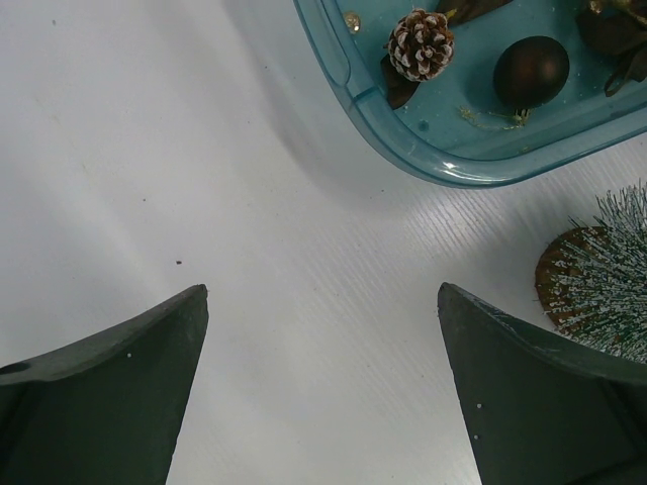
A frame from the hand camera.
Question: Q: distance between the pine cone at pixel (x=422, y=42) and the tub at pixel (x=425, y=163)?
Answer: Straight line: 0.10 metres.

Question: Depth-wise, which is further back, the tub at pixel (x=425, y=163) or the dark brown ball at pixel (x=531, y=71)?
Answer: That would be the dark brown ball.

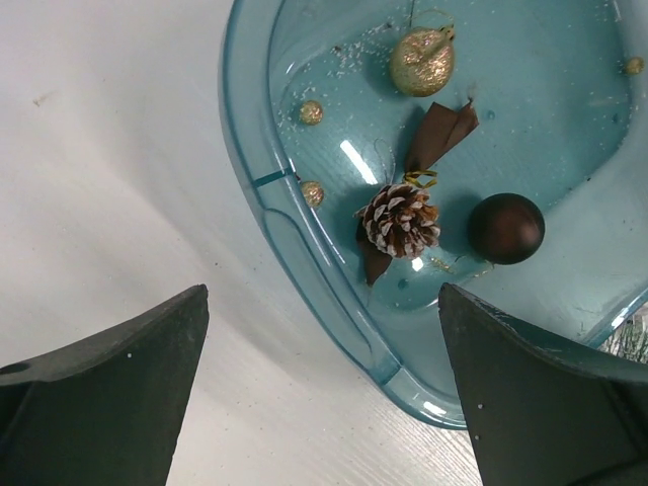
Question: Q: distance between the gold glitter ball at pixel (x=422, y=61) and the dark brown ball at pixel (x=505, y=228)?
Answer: Straight line: 0.11 metres.

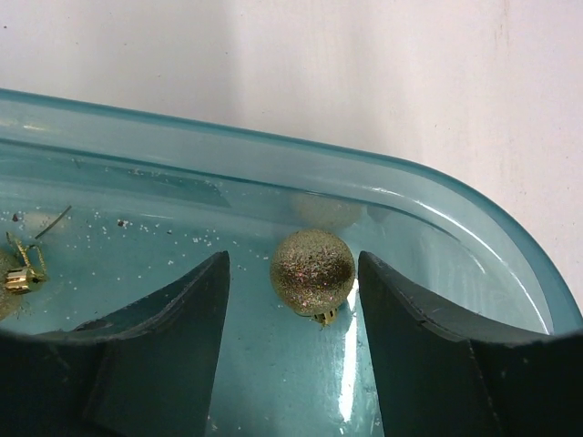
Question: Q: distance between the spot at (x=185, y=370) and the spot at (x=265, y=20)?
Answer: Straight line: 0.17 metres.

